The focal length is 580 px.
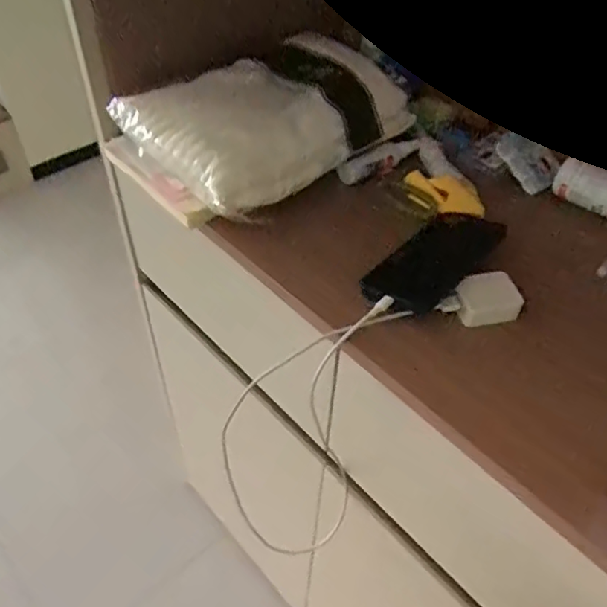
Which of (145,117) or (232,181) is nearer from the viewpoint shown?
(232,181)

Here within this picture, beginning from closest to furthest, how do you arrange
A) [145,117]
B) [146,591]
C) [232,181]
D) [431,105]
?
[232,181] → [145,117] → [431,105] → [146,591]

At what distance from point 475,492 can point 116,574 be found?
0.973 meters

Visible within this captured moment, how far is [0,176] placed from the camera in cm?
218.9

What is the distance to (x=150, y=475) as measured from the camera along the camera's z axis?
4.615 ft

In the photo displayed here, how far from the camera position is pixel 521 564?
1.951 feet

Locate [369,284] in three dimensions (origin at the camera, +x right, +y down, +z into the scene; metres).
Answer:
(0.062, -0.018, 0.544)

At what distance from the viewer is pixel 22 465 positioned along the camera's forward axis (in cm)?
176.3

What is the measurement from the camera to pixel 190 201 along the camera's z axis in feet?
2.056

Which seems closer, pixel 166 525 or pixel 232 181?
pixel 232 181

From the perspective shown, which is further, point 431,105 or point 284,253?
point 431,105

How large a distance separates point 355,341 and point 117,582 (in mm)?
1057

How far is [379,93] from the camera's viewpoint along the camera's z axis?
0.668m

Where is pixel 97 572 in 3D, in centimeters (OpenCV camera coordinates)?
(-45.3, 59.2, 126.8)

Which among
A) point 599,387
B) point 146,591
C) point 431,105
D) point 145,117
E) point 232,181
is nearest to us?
point 599,387

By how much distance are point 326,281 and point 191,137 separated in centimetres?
24.2

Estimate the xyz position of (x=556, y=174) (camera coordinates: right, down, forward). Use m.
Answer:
(0.293, -0.149, 0.666)

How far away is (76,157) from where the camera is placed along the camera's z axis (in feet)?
7.547

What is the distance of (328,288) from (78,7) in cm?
43.0

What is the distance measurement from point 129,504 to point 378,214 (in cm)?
102.0

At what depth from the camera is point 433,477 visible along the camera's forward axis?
0.638 metres

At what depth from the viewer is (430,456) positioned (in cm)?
63.9

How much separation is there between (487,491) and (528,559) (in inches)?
2.96
